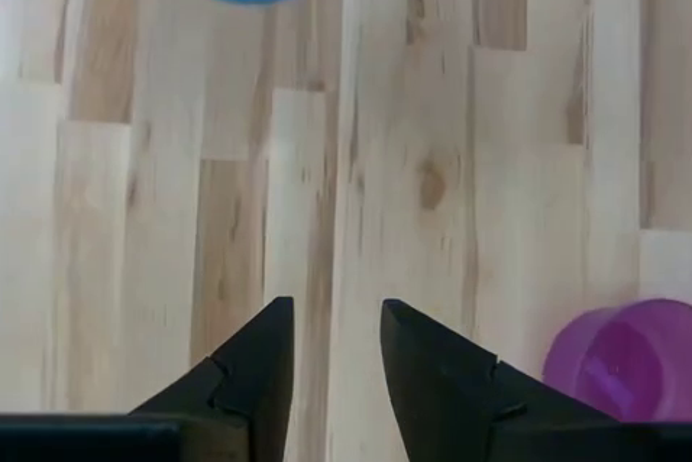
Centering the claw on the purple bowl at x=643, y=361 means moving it twenty-three centimetres right and thirteen centimetres down.
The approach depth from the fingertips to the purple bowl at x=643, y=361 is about eighteen centimetres.
